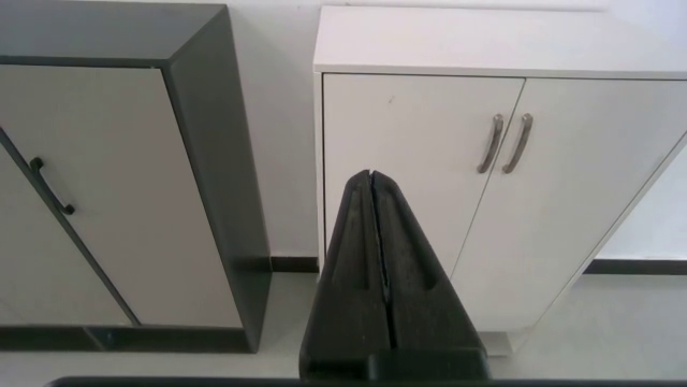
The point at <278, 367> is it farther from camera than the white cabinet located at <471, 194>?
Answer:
yep
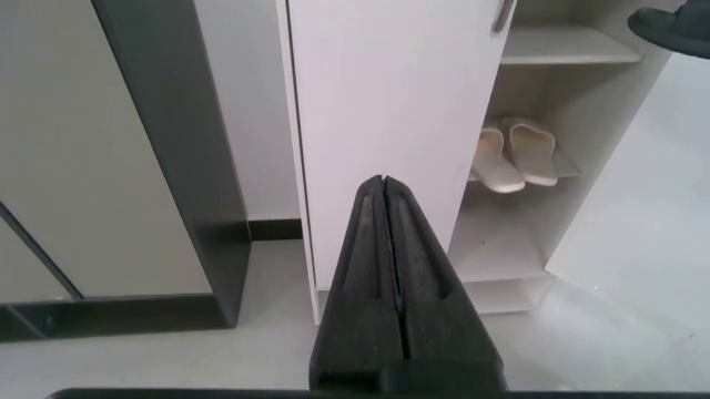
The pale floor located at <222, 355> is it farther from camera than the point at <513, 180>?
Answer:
yep
